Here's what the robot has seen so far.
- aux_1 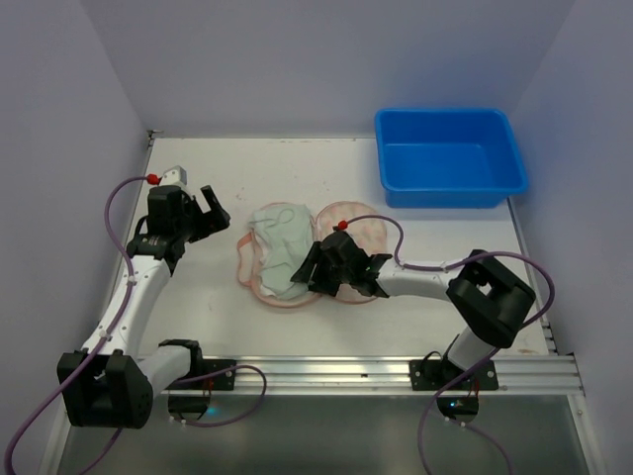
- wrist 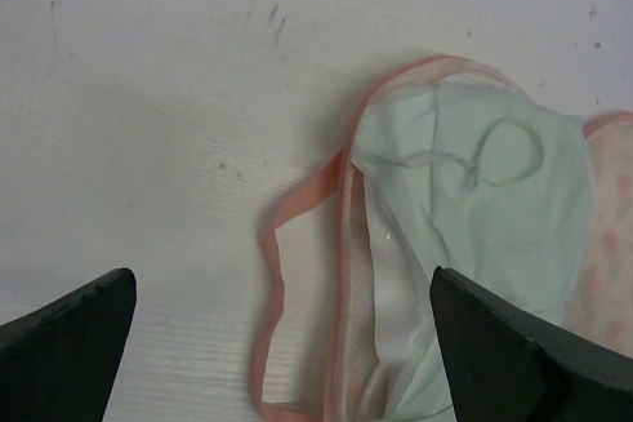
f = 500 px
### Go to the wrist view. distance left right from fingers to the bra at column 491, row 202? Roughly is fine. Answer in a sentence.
The left-right offset of the bra at column 491, row 202 with respect to the end effector is 11 cm right.

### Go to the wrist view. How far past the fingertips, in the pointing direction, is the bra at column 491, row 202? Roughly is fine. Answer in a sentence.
Only counting the approach direction, the bra at column 491, row 202 is forward of the fingertip plane by 11 cm.

